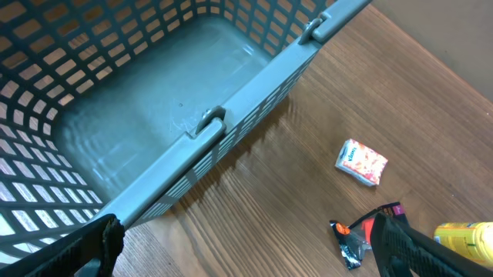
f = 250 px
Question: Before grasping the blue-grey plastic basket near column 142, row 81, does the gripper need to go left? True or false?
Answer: true

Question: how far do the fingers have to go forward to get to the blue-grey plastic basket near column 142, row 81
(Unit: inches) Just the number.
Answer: 13.8

